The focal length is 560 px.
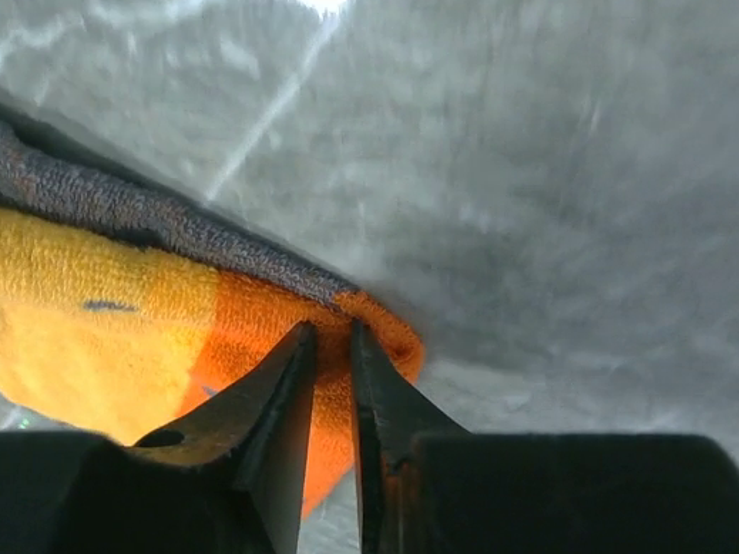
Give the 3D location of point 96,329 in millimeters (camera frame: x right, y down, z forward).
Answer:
(-78, 15, 157)

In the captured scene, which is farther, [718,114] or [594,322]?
[594,322]

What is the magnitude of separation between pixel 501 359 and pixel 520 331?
12 mm

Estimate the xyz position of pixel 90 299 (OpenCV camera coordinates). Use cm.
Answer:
(-7.3, 0.6, 14.3)

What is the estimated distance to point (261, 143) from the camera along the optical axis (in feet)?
0.399

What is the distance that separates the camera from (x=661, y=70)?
0.296 ft

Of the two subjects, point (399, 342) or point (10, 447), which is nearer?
point (10, 447)

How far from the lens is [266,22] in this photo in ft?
0.339

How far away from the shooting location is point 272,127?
0.118 m

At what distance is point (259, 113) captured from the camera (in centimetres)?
11.7

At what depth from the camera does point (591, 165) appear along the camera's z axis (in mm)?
104

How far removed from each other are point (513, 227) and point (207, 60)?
0.236ft

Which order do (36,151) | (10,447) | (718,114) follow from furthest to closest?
(36,151), (718,114), (10,447)

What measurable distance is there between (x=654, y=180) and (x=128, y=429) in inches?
7.31

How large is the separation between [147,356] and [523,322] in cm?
10.7

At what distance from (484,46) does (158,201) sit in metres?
0.088

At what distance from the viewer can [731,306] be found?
11.6 cm

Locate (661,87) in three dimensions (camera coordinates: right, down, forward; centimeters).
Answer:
(4.8, -3.1, 9.2)

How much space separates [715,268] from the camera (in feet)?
0.364

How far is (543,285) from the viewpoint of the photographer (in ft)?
0.412

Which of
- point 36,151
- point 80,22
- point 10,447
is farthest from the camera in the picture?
point 36,151

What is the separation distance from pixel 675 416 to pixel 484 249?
0.067m

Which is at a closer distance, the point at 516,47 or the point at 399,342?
the point at 516,47
